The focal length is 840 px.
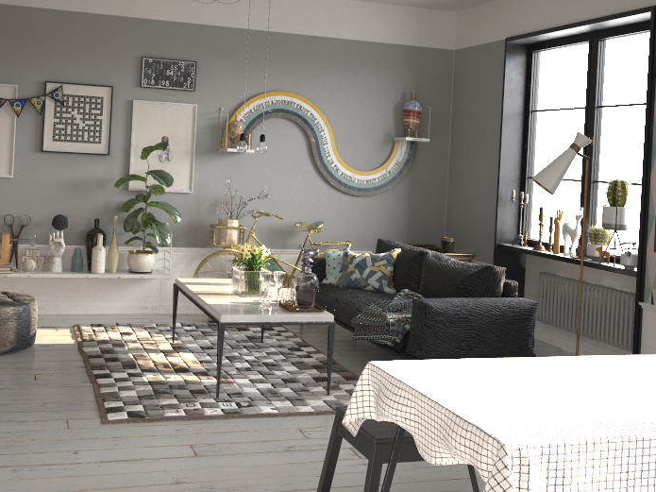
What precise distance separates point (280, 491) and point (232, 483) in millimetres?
221

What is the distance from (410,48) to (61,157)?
349 centimetres

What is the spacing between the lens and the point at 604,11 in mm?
6235

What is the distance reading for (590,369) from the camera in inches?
115

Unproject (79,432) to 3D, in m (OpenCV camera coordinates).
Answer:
(-1.26, 0.94, 4.28)

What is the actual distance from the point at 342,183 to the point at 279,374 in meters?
2.78

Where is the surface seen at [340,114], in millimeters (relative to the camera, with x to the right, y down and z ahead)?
(119, -1254, 7932)

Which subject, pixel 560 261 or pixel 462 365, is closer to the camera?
pixel 462 365

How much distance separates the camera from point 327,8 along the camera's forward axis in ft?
25.5

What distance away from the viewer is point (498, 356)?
562 centimetres

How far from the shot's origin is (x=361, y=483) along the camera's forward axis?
391 cm

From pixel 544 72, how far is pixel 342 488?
195 inches

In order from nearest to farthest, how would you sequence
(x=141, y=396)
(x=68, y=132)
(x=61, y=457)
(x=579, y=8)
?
1. (x=61, y=457)
2. (x=141, y=396)
3. (x=579, y=8)
4. (x=68, y=132)

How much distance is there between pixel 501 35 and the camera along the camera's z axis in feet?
24.6

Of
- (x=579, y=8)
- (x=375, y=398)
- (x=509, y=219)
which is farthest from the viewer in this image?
(x=509, y=219)

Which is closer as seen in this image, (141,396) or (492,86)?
(141,396)

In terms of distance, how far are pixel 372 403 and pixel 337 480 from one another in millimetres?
1230

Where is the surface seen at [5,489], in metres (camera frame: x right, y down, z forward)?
(-1.35, 1.01, 3.52)

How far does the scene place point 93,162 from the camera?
282 inches

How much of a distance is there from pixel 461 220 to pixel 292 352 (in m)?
2.67

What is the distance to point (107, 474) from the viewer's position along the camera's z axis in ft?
12.4

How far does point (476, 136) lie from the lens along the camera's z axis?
7920 millimetres

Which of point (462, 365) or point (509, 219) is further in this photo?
point (509, 219)
